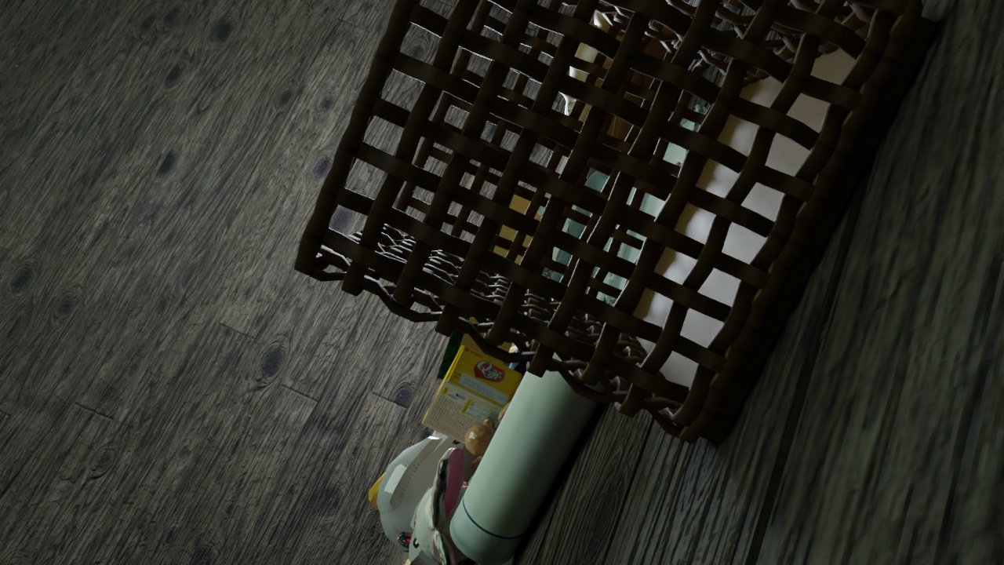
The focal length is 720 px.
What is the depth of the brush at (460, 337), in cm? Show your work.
Edge pixels: (524, 199), (441, 378)
Real size parallel to the image plane ≈ 27.2 cm
Size in pixels = √((524 - 441)² + (378 - 199)²) = 197 px
Depth = focal length × real size / size in pixels = 720 × 27.2 / 197 = 99.4 cm
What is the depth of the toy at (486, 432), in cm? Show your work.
Edge pixels: (507, 403), (472, 471)
Real size parallel to the image plane ≈ 8.3 cm
Size in pixels = √((507 - 472)² + (471 - 403)²) = 76 px
Depth = focal length × real size / size in pixels = 720 × 8.3 / 76 = 78.6 cm
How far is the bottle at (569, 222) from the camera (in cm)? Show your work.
Edge pixels: (591, 177), (553, 259)
Real size parallel to the image plane ≈ 12.6 cm
Size in pixels = √((591 - 553)² + (259 - 177)²) = 90 px
Depth = focal length × real size / size in pixels = 720 × 12.6 / 90 = 100.8 cm
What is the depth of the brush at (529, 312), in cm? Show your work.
Edge pixels: (537, 295), (519, 349)
Real size parallel to the image plane ≈ 10.2 cm
Size in pixels = √((537 - 519)² + (349 - 295)²) = 57 px
Depth = focal length × real size / size in pixels = 720 × 10.2 / 57 = 128.8 cm
